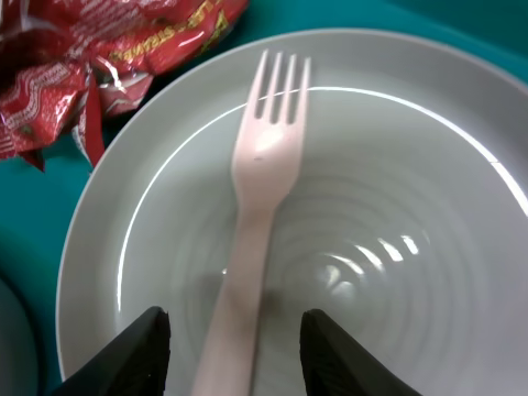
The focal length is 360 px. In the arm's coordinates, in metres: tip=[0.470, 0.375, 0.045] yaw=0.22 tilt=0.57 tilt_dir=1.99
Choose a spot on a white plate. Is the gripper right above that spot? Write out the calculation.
White plate: pixel (430, 227)
Where the gripper would land: (246, 302)
Error right in the picture ≈ 0.066 m
Error up in the picture ≈ 0.028 m
Picture right, in the arm's axes = (cos(yaw), sin(yaw)) = (cos(0.22), sin(0.22)) = (0.976, 0.218)
Picture up, in the arm's axes = (-sin(yaw), cos(yaw)) = (-0.218, 0.976)
Move = error right × picture right + error up × picture up = 0.066 × (0.976, 0.218) + 0.028 × (-0.218, 0.976) = (0.058, 0.042) m
Goal = tip + move = (0.470, 0.375) + (0.058, 0.042) = (0.528, 0.417) m
Distance to move = √(0.058² + 0.042²) = 0.072 m
Lined up (within 0.02 m)? 0.072 ≥ 0.02, so no
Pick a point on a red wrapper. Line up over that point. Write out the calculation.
Red wrapper: pixel (80, 51)
Where the gripper would land: (246, 302)
Error right in the picture ≈ -0.057 m
Error up in the picture ≈ 0.089 m
Picture right, in the arm's axes = (cos(yaw), sin(yaw)) = (cos(0.22), sin(0.22)) = (0.976, 0.218)
Picture up, in the arm's axes = (-sin(yaw), cos(yaw)) = (-0.218, 0.976)
Move = error right × picture right + error up × picture up = -0.057 × (0.976, 0.218) + 0.089 × (-0.218, 0.976) = (-0.075, 0.074) m
Goal = tip + move = (0.470, 0.375) + (-0.075, 0.074) = (0.395, 0.449) m
Distance to move = √((-0.075)² + 0.074²) = 0.105 m
Already lined up (within 0.02 m)? 0.105 ≥ 0.02, so no
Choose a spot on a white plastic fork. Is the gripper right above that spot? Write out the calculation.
White plastic fork: pixel (266, 158)
Where the gripper would land: (246, 302)
Error right in the picture ≈ 0.008 m
Error up in the picture ≈ 0.054 m
Picture right, in the arm's axes = (cos(yaw), sin(yaw)) = (cos(0.22), sin(0.22)) = (0.976, 0.218)
Picture up, in the arm's axes = (-sin(yaw), cos(yaw)) = (-0.218, 0.976)
Move = error right × picture right + error up × picture up = 0.008 × (0.976, 0.218) + 0.054 × (-0.218, 0.976) = (-0.004, 0.054) m
Goal = tip + move = (0.470, 0.375) + (-0.004, 0.054) = (0.466, 0.429) m
Distance to move = √((-0.004)² + 0.054²) = 0.054 m
Lined up (within 0.02 m)? 0.054 ≥ 0.02, so no
